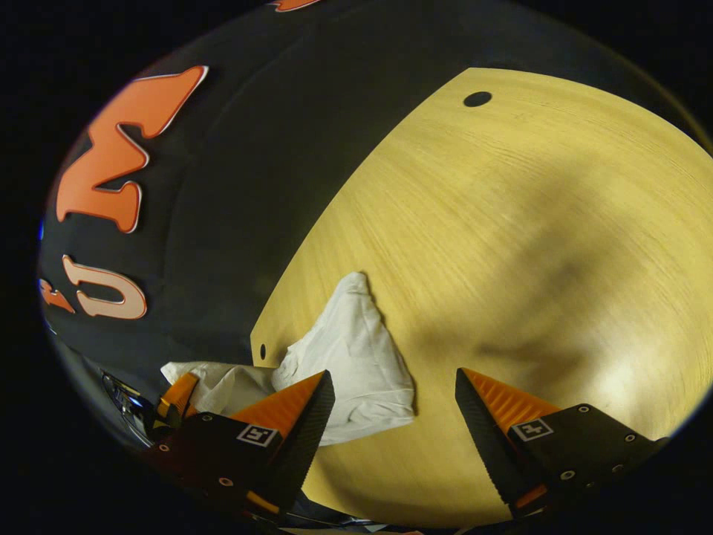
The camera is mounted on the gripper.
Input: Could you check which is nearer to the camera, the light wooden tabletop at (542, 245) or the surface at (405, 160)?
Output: the light wooden tabletop at (542, 245)
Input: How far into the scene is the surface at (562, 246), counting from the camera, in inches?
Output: 5.7in
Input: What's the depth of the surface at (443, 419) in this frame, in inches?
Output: 7.3in
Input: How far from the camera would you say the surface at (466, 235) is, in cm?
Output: 23.4cm
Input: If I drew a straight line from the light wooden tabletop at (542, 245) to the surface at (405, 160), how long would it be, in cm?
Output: 28.5cm
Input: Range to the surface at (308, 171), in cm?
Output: 45.6cm
